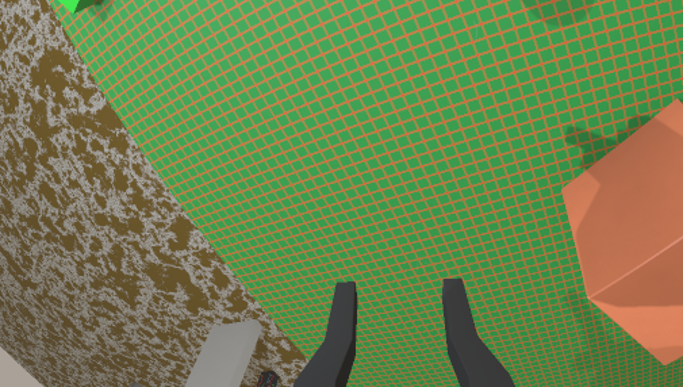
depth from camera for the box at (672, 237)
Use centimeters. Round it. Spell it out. Eighteen centimetres.
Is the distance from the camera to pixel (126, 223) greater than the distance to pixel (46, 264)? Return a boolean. False
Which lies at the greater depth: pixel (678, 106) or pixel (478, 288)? Pixel (478, 288).
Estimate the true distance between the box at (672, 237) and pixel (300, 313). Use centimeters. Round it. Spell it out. Thirty-one centimetres.
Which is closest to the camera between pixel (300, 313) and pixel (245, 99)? Pixel (245, 99).
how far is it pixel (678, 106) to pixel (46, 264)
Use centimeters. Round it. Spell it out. Two hundred seventy-four centimetres.
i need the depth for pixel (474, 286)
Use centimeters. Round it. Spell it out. Thirty-five centimetres.
